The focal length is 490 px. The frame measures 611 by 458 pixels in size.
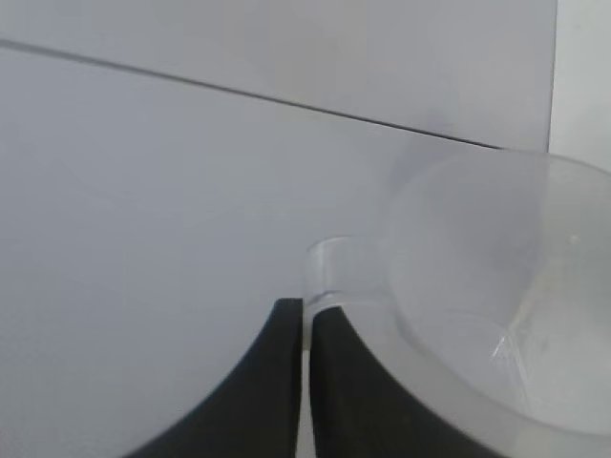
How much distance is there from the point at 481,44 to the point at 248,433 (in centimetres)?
49.3

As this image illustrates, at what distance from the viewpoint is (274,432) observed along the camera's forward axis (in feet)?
0.22

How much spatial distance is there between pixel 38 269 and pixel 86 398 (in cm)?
8.0

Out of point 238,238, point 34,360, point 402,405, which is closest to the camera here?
point 402,405

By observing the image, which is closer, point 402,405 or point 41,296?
point 402,405

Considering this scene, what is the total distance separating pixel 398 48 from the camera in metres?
0.45

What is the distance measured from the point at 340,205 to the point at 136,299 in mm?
173

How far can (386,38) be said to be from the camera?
444 millimetres

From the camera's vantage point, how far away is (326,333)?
10.0 cm

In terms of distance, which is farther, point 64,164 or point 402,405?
point 64,164

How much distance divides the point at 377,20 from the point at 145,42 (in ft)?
0.67

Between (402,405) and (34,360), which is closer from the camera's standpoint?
(402,405)

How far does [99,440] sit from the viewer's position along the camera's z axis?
285 mm

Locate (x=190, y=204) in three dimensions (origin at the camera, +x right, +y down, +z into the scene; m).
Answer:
(-0.085, -0.008, 0.349)

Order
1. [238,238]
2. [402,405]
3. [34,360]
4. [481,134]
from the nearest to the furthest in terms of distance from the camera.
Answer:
[402,405] < [34,360] < [238,238] < [481,134]

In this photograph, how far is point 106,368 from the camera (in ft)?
0.97

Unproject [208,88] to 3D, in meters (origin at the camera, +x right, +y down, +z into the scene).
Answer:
(-0.078, -0.098, 0.377)

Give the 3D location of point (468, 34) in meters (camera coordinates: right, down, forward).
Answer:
(0.151, -0.175, 0.479)

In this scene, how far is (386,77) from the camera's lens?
440 millimetres

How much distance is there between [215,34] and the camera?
1.259 ft

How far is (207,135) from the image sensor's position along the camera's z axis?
1.213 feet

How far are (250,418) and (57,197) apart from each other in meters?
0.28

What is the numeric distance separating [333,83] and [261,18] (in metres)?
0.08
